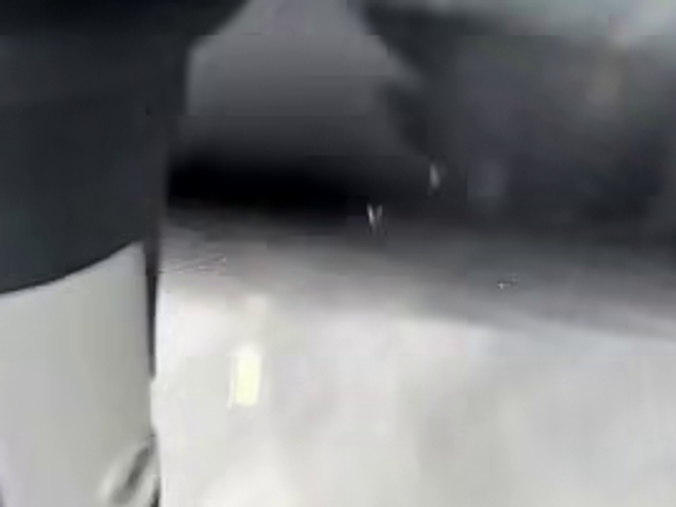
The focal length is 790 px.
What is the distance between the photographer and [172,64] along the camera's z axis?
0.066 metres

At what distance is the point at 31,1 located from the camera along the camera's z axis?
52mm

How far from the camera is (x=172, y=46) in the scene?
0.064 meters

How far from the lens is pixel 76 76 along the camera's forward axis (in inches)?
2.28

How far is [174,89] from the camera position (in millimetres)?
70

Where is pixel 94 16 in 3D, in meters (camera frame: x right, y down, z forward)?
(-0.017, -0.016, 0.056)

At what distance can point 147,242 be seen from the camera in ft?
0.249

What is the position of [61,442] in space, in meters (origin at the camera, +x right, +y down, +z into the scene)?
(-0.026, 0.018, 0.081)

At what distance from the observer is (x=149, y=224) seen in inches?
2.97

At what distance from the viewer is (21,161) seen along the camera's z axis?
6.1 cm

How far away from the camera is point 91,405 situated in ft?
0.262
